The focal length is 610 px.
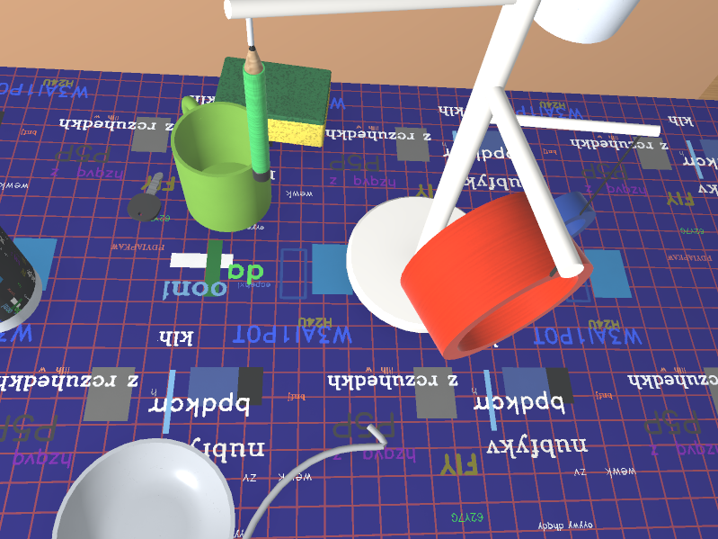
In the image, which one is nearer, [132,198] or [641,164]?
[132,198]

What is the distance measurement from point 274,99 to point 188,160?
101 mm

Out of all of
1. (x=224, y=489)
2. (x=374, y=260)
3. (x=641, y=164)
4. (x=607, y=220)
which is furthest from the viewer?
(x=641, y=164)

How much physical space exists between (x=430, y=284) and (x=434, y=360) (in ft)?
0.650

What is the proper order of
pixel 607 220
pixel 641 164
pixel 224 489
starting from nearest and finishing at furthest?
pixel 224 489 → pixel 607 220 → pixel 641 164

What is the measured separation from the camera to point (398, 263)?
52.7cm

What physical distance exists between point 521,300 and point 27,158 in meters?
0.456

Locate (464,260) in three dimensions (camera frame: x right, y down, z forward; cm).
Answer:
(5.3, -0.4, 30.6)

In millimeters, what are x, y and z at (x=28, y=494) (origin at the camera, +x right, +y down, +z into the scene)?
(-231, 157, 428)

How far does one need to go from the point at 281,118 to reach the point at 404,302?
0.673 ft

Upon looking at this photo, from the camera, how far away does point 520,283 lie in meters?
0.294

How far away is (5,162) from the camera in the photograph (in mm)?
553

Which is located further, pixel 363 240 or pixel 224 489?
pixel 363 240

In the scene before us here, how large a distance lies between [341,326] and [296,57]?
0.497 meters

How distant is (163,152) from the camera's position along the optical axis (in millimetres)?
574

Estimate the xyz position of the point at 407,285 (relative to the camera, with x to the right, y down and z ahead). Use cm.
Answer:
(2.7, 0.9, 33.8)

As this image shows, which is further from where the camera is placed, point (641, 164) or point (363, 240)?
point (641, 164)

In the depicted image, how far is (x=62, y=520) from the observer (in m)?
0.400

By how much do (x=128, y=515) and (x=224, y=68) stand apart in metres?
0.393

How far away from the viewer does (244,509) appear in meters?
0.437

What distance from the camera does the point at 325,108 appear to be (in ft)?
1.867

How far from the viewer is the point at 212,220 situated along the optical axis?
1.728 ft

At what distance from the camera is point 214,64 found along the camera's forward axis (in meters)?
0.866
